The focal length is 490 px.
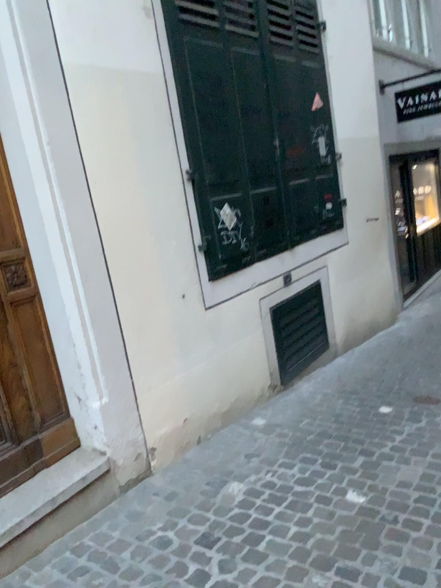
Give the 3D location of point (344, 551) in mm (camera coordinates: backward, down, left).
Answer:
(-1920, 1042, -494)

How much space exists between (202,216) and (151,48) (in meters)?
0.98

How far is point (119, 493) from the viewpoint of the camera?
2453 millimetres

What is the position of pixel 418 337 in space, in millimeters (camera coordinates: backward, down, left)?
(-4844, 500, -1981)

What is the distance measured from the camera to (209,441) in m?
3.01

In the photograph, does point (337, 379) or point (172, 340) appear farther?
point (337, 379)

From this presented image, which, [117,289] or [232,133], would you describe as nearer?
[117,289]

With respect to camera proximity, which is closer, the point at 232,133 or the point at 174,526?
the point at 174,526

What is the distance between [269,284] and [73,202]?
1762 millimetres

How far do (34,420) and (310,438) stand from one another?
5.19ft

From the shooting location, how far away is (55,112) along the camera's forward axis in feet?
7.19

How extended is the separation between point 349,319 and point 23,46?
3699 millimetres

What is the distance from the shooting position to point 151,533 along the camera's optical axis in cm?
213

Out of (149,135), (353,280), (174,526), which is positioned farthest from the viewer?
(353,280)

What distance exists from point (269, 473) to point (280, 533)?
50cm

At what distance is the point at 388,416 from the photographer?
3.18 m

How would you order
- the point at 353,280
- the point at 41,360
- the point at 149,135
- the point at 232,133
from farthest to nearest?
the point at 353,280
the point at 232,133
the point at 149,135
the point at 41,360

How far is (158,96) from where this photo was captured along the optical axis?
275 cm

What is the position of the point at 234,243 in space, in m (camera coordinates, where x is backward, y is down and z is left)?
(-3.30, -0.30, -0.10)

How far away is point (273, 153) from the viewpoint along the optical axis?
12.1ft

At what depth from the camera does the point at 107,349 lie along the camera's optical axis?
2445 mm

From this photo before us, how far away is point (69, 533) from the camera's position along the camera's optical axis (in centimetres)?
218

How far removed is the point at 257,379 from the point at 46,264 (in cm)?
180
